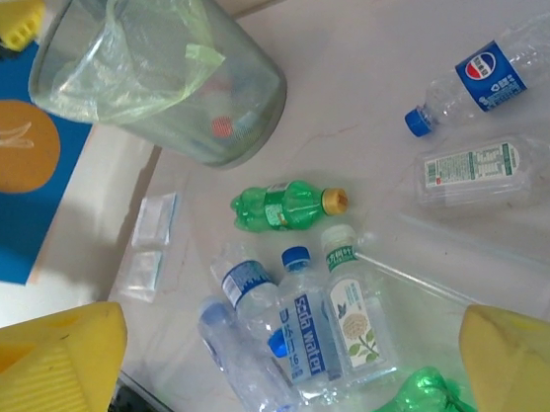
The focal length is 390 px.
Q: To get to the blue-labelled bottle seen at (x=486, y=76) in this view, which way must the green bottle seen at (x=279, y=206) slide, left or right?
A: Right
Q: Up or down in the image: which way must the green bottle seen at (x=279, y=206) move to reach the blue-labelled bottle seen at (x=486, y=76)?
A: Up
